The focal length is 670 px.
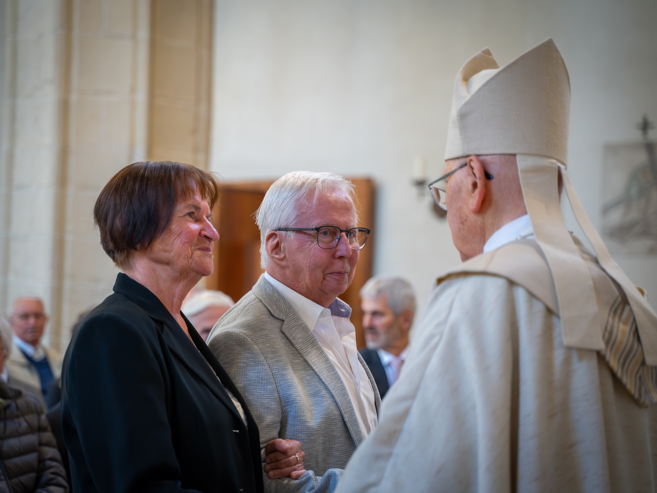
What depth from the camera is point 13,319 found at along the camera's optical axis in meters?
4.98

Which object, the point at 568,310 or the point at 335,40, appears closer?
the point at 568,310

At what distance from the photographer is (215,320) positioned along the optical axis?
351 centimetres

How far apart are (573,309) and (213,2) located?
4.74 metres

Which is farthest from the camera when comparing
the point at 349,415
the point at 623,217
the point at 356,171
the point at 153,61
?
the point at 356,171

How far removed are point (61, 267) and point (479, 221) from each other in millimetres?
4279

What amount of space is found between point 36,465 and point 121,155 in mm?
2617

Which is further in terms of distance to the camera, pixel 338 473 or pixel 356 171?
pixel 356 171

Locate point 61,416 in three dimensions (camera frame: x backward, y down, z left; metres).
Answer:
(-1.55, 0.40, 0.63)

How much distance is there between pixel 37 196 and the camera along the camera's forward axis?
5.09 metres

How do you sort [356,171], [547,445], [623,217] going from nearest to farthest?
[547,445] < [623,217] < [356,171]

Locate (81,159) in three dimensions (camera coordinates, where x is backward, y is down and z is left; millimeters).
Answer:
(-4993, -658, 1864)

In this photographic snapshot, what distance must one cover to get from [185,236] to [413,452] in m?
0.88

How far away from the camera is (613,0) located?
6.90 m

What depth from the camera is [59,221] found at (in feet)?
16.5

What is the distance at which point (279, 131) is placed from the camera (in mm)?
8527

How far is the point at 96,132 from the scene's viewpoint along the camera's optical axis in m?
4.98

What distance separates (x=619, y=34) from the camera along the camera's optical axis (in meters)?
6.88

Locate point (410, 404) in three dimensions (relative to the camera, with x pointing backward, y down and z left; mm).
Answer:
(-1349, 317, -165)

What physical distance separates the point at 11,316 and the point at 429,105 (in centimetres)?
494

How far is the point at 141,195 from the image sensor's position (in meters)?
1.79

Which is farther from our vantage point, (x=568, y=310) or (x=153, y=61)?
(x=153, y=61)

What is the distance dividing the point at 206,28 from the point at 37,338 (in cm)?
274
